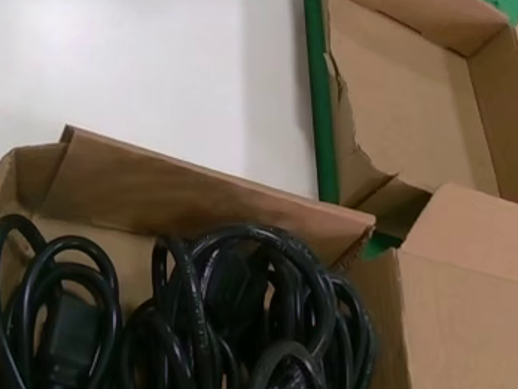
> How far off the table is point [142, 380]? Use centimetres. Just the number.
2.1
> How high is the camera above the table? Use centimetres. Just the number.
27.3
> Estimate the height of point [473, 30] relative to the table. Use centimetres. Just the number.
3.2
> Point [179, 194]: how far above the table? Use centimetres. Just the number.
4.5
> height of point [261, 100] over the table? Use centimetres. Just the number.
0.0
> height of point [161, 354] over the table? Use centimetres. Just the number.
4.7
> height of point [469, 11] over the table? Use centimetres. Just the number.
4.5
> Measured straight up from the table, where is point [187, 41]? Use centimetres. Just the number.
0.0
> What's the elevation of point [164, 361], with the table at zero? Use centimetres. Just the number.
4.9
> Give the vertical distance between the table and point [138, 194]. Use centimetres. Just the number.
3.9
